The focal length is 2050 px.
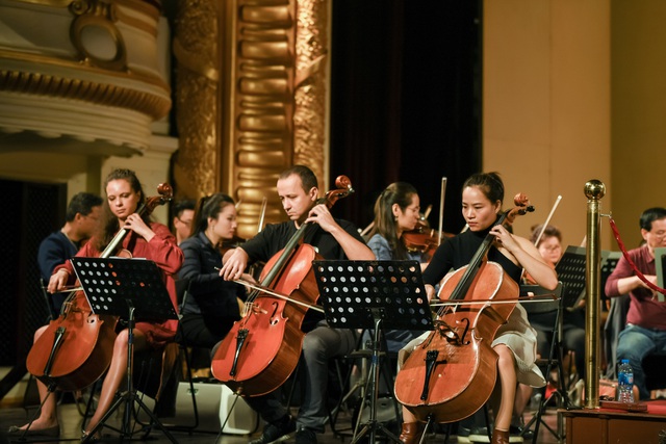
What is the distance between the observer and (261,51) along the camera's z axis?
17.0m

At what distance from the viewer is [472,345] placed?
328 inches

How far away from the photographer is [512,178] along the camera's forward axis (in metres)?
20.5

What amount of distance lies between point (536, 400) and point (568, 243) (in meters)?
6.20

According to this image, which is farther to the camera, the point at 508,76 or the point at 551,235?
the point at 508,76

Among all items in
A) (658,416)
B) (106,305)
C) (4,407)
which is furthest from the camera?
(4,407)

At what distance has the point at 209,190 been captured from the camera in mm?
16662

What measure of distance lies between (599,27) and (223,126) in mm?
6494

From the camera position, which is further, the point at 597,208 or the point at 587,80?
the point at 587,80

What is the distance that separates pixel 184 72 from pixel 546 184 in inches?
219

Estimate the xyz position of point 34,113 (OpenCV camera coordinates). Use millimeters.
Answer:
(-1898, -689, 13044)

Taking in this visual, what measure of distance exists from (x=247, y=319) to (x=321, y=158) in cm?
842

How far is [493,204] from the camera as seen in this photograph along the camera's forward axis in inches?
377

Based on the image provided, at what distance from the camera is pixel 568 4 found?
21.5m

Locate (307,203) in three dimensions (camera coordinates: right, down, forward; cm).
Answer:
(-12, -9, 999)

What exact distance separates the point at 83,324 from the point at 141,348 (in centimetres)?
52

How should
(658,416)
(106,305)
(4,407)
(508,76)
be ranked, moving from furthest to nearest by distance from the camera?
(508,76)
(4,407)
(106,305)
(658,416)

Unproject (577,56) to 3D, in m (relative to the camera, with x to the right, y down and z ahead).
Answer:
(2.57, -1.75, 21.61)

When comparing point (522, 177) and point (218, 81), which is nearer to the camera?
point (218, 81)

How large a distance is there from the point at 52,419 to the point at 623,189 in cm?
1214

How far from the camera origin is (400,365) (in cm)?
919

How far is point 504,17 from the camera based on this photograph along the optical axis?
2034 cm

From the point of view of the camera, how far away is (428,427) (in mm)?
8308
